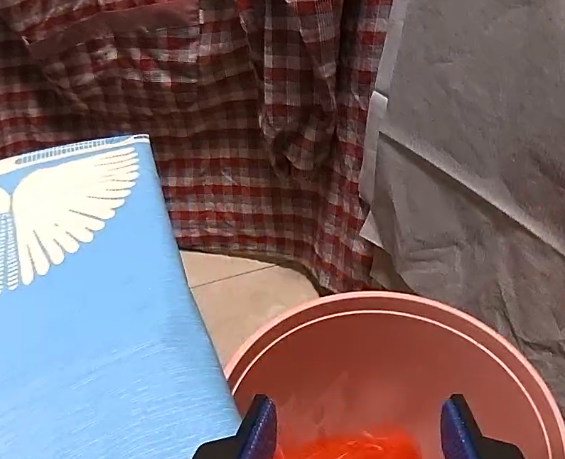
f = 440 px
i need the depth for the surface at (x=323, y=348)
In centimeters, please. That's 34.5 cm.
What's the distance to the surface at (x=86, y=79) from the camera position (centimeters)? I'd estimate 60.6 cm.
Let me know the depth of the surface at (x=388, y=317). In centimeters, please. It's 33.8 cm away.
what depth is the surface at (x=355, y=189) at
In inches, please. Maybe 21.1 in.
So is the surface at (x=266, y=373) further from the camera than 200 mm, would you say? yep
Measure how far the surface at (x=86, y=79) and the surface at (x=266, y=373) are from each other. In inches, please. Looks like 21.2 in.
